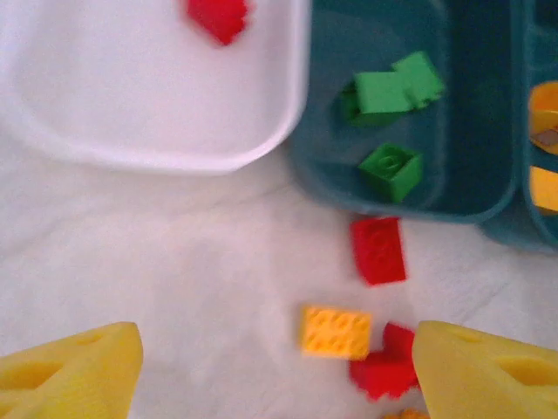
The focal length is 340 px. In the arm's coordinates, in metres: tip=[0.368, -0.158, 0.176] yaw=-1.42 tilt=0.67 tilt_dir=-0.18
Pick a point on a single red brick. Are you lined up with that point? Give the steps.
Single red brick: pixel (218, 17)
Spot straight below the gripper: (220, 298)
Gap right in the image ≈ -0.009 m
Gap up in the image ≈ 0.196 m
Image right, in the arm's axes = (cos(yaw), sin(yaw)) = (cos(-1.42), sin(-1.42)) = (0.150, -0.989)
Image up, in the arm's axes = (-sin(yaw), cos(yaw)) = (0.989, 0.150)
Move = gap right × image right + gap up × image up = -0.009 × (0.150, -0.989) + 0.196 × (0.989, 0.150) = (0.192, 0.038) m
Goal = tip + move = (0.368, -0.158) + (0.192, 0.038) = (0.560, -0.120) m
Length of the move = √(0.192² + 0.038²) = 0.196 m
Lined up (within 0.02 m)? 0.196 ≥ 0.02, so no
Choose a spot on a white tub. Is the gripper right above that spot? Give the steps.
White tub: pixel (131, 96)
Spot straight below the gripper: (220, 298)
Gap right in the image ≈ -0.068 m
Gap up in the image ≈ 0.144 m
Image right, in the arm's axes = (cos(yaw), sin(yaw)) = (cos(-1.42), sin(-1.42)) = (0.150, -0.989)
Image up, in the arm's axes = (-sin(yaw), cos(yaw)) = (0.989, 0.150)
Move = gap right × image right + gap up × image up = -0.068 × (0.150, -0.989) + 0.144 × (0.989, 0.150) = (0.132, 0.089) m
Goal = tip + move = (0.368, -0.158) + (0.132, 0.089) = (0.500, -0.069) m
Length of the move = √(0.132² + 0.089²) = 0.159 m
Lined up (within 0.02 m)? 0.159 ≥ 0.02, so no
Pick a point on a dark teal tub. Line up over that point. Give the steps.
Dark teal tub: pixel (471, 131)
Spot straight below the gripper: (220, 298)
Gap right in the image ≈ 0.193 m
Gap up in the image ≈ 0.127 m
Image right, in the arm's axes = (cos(yaw), sin(yaw)) = (cos(-1.42), sin(-1.42)) = (0.150, -0.989)
Image up, in the arm's axes = (-sin(yaw), cos(yaw)) = (0.989, 0.150)
Move = gap right × image right + gap up × image up = 0.193 × (0.150, -0.989) + 0.127 × (0.989, 0.150) = (0.155, -0.172) m
Goal = tip + move = (0.368, -0.158) + (0.155, -0.172) = (0.523, -0.330) m
Length of the move = √(0.155² + (-0.172)²) = 0.232 m
Lined up before moving (within 0.02 m)? 0.232 ≥ 0.02, so no
